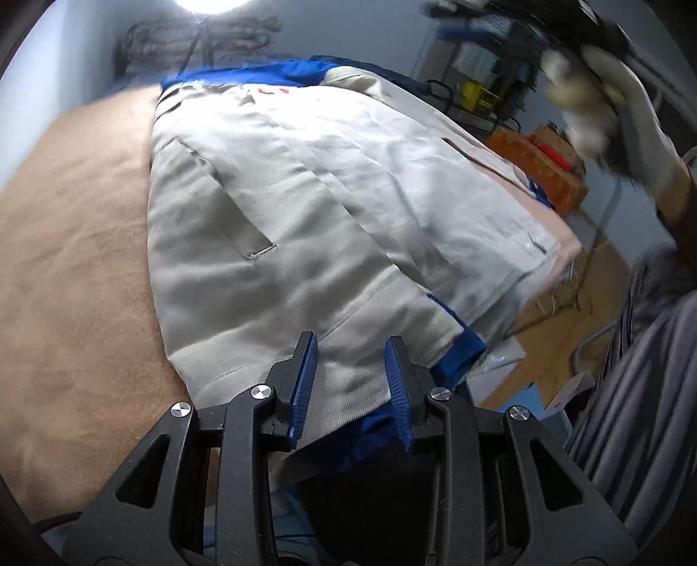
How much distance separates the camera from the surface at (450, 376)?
Approximately 12.8 centimeters.
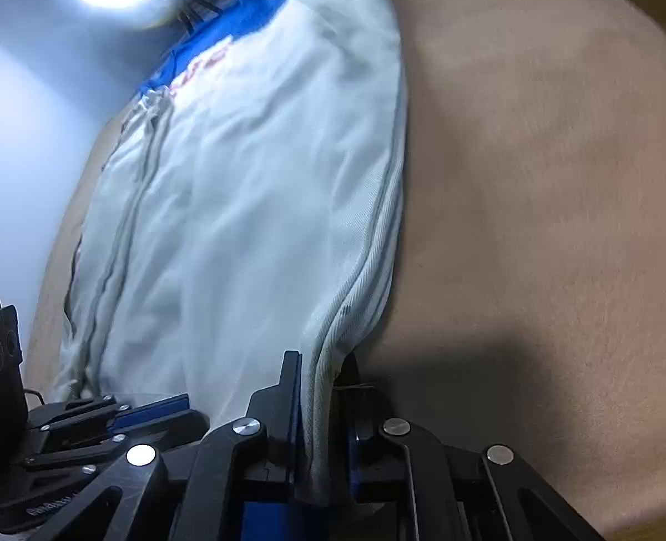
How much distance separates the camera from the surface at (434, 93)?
Approximately 19.1 centimeters.
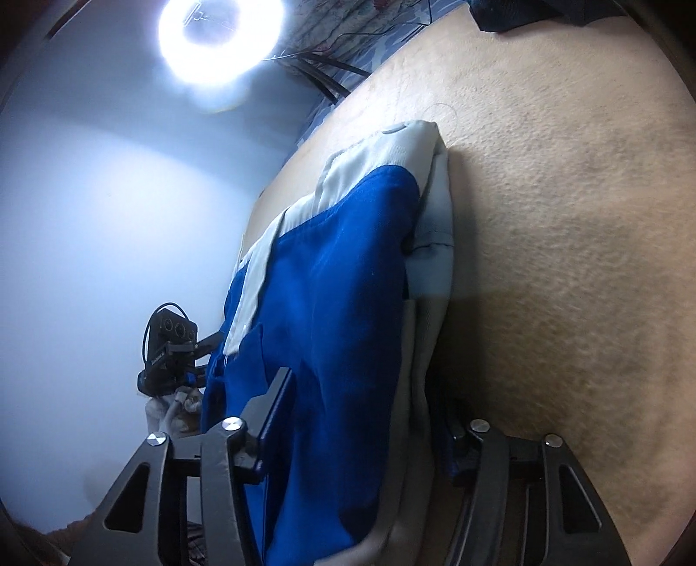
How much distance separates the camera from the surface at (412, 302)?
Approximately 10.6 centimeters.
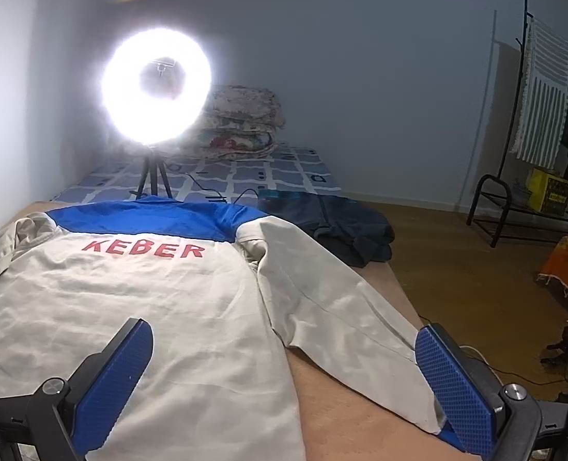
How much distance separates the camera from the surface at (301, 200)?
Approximately 71.5 centimeters.
